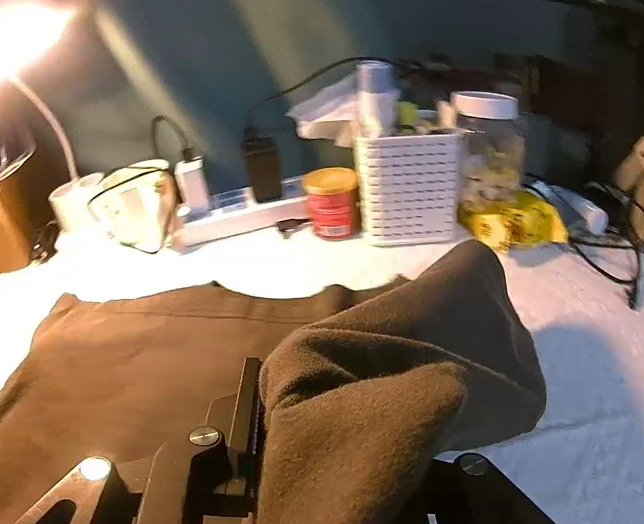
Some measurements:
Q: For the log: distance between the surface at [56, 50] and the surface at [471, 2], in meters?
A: Estimated: 0.488 m.
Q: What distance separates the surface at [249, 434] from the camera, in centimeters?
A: I'd say 8.0 cm.
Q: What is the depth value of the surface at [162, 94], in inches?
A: About 13.7 in.
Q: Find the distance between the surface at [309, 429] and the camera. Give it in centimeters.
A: About 7.3 cm from the camera.
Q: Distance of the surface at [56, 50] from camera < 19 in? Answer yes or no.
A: yes
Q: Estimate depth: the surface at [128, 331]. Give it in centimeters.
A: I'd estimate 28.5 cm.
